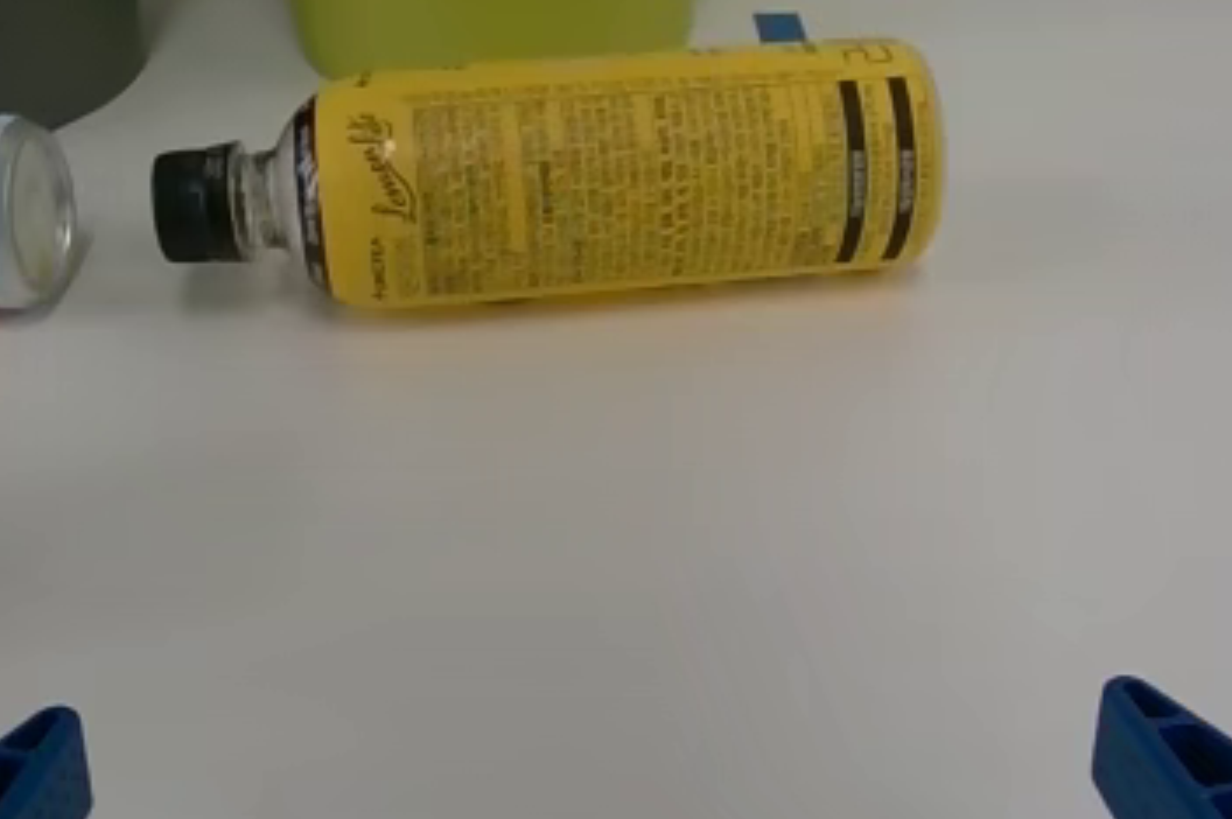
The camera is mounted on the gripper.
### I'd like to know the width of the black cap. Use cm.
2.0 centimeters.

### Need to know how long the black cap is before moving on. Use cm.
2.8 centimeters.

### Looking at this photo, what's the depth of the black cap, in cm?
35.6 centimeters.

